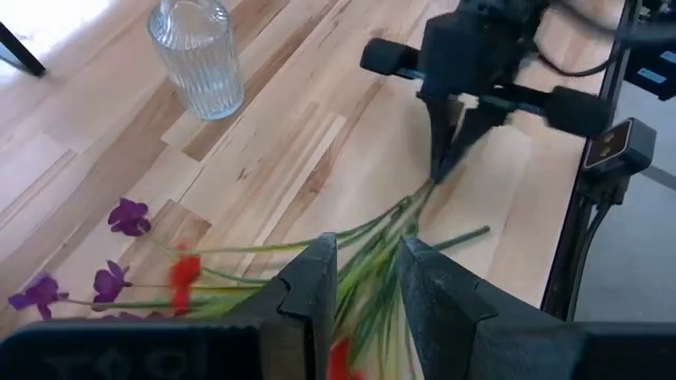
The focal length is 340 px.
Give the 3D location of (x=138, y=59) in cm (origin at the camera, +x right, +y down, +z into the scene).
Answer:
(-19.7, -13.1, 33.2)

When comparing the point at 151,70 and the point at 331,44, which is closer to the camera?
the point at 151,70

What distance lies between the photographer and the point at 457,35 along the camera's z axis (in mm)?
204

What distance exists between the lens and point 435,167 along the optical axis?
0.30 meters

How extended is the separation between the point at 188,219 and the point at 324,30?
0.25 metres

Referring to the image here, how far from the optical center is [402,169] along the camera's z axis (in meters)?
0.32

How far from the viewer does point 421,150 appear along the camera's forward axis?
331 millimetres

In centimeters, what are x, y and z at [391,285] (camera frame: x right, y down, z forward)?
(4.1, 7.4, 27.5)

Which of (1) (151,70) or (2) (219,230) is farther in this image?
(1) (151,70)

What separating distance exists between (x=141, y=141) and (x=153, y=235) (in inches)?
3.49

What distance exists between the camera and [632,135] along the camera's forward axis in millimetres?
300

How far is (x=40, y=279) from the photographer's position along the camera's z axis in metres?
0.25

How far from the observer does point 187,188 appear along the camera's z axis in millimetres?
290

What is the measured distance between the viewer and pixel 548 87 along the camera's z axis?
385 mm

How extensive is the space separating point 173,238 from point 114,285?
0.05m

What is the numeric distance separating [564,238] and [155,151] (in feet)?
1.24

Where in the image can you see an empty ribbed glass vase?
[201,53]

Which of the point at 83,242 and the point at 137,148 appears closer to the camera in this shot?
the point at 83,242
